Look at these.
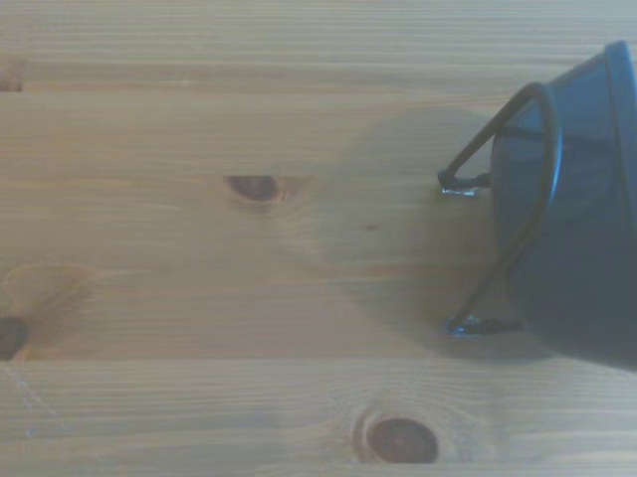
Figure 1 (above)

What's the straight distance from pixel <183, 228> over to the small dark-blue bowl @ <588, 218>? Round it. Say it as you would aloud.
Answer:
Seven inches
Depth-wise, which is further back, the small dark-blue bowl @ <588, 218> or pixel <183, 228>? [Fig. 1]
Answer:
Pixel <183, 228>
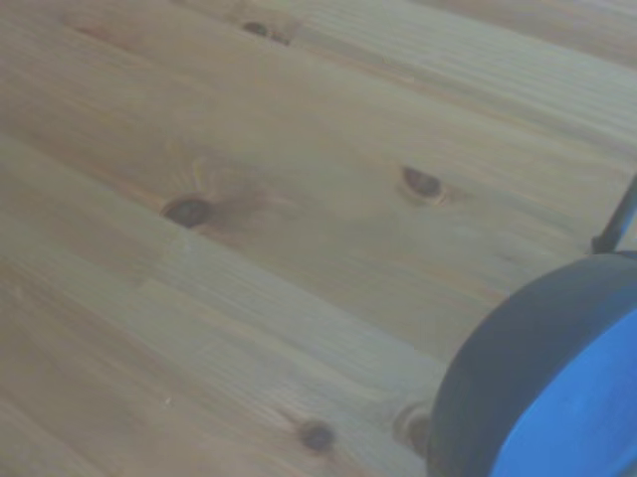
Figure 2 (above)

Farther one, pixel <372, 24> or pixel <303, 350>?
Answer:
Pixel <372, 24>
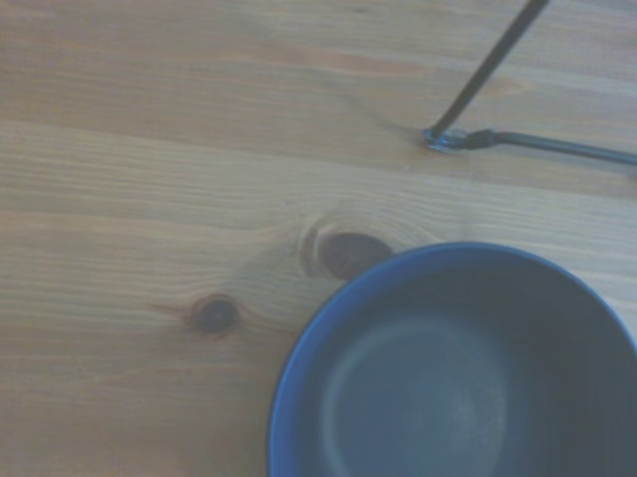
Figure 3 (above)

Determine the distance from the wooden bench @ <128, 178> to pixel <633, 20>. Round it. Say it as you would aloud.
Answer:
Nine inches
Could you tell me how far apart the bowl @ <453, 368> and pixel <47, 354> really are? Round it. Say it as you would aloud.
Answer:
Six inches
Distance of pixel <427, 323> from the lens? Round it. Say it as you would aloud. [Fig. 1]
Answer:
Eleven inches
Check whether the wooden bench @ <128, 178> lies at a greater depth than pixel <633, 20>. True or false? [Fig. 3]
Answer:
False
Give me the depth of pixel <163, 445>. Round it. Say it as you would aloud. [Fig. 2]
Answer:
Thirteen inches
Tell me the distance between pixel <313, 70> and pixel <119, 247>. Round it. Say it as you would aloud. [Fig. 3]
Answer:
Four inches
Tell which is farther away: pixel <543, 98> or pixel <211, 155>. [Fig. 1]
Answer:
Pixel <211, 155>
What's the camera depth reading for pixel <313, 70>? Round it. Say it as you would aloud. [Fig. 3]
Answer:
Ten inches
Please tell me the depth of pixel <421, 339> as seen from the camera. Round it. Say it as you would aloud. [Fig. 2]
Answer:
Twelve inches
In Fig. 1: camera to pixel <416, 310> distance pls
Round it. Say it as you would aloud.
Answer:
Twelve inches
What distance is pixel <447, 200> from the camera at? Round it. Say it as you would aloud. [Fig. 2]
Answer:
Thirteen inches
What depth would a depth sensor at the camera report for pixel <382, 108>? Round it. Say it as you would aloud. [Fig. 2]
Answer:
Fourteen inches
